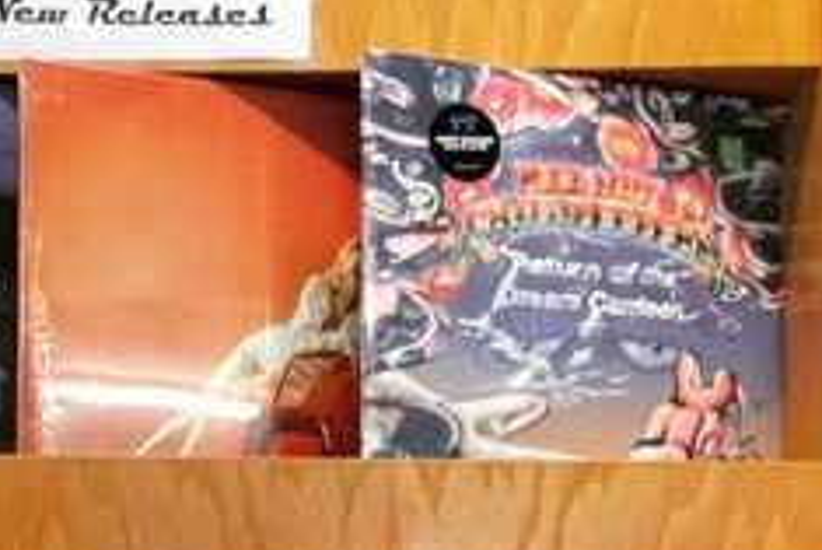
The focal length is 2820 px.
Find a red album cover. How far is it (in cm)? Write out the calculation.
Position in the image: (187, 267)
Endpoints: (152, 75), (222, 457)
Size in the image = √((222 − 152)² + (457 − 75)²) = 388 px
True size ≈ 29.5 cm
Depth = focal length × true size ÷ size in the image = 2820 × 29.5 ÷ 388 = 214.4 cm
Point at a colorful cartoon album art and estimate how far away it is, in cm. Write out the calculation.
Position in the image: (568, 267)
Endpoints: (365, 201), (778, 338)
Size in the image = √((778 − 365)² + (338 − 201)²) = 435 px
True size ≈ 32.6 cm
Depth = focal length × true size ÷ size in the image = 2820 × 32.6 ÷ 435 = 211.3 cm
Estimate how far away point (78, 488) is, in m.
2.03
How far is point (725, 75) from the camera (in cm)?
212.5
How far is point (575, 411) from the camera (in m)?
2.10
